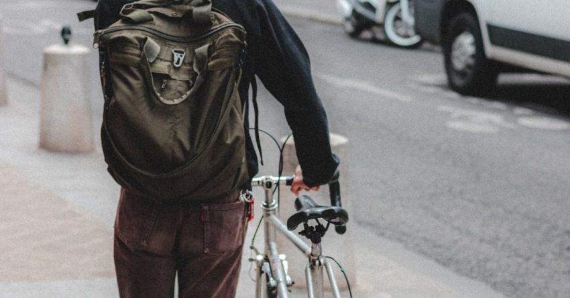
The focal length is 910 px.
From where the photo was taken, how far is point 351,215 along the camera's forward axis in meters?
4.66

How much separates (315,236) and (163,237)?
1.39 ft

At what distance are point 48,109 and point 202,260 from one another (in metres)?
5.34

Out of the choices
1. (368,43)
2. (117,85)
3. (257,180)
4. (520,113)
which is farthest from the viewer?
(368,43)

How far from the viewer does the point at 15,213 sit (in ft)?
18.6

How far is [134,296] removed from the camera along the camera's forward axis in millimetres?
2625

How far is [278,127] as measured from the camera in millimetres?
8688

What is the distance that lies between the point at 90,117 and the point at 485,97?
4.97 metres

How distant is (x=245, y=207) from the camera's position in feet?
8.76

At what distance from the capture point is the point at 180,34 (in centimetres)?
237

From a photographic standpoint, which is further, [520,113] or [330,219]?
[520,113]

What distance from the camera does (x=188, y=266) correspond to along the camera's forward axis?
2.56 meters

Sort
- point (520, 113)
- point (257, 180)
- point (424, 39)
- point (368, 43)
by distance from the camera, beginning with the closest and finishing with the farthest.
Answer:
point (257, 180)
point (520, 113)
point (424, 39)
point (368, 43)

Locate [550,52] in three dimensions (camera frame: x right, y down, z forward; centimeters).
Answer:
(263, -96, 900)

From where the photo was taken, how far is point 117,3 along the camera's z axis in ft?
8.27

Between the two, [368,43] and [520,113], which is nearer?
[520,113]

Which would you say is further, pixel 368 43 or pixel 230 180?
pixel 368 43

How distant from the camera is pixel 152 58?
2.32 metres

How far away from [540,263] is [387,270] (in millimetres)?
947

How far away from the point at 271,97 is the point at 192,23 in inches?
321

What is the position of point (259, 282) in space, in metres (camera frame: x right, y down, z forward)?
(-0.09, 0.46, 3.15)

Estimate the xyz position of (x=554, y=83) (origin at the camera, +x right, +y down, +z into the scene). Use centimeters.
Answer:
(343, -83, 1155)

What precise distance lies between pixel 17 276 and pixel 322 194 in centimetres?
160
